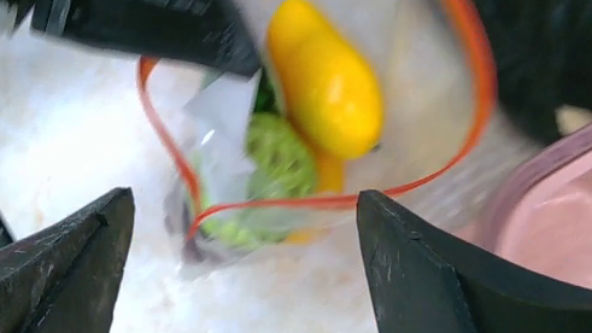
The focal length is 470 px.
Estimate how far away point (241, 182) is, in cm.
23.7
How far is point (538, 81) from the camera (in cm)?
33.4
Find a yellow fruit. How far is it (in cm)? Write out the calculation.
Position in the image: (332, 87)
Edge pixels: (268, 29), (377, 142)
Size in pixels = sqrt((377 - 268)**2 + (142 - 29)**2) = 157 px
Actual size ~ 10.7 cm
Distance from the camera = focal length * actual size / size in pixels = 470 * 10.7 / 157 = 32.0 cm
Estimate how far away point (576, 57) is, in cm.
30.7
